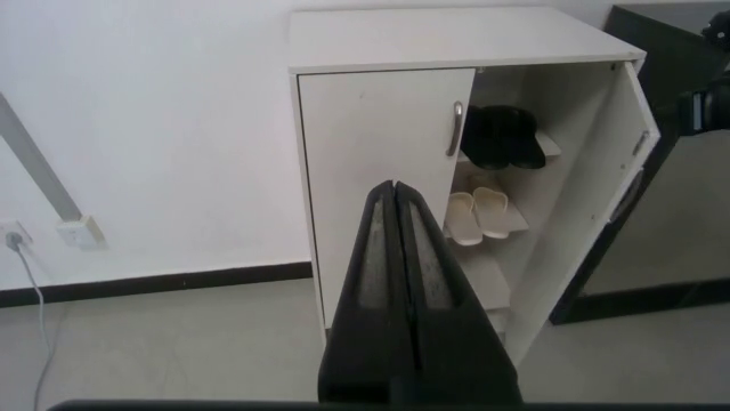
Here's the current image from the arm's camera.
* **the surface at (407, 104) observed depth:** 0.532m
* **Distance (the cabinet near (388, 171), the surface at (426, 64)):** 0.176m
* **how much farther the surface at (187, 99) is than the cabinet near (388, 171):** 0.165m
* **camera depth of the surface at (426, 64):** 0.497m
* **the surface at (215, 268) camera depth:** 1.096m
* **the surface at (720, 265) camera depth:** 1.048m
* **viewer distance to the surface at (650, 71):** 0.687m
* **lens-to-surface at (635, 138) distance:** 0.543m
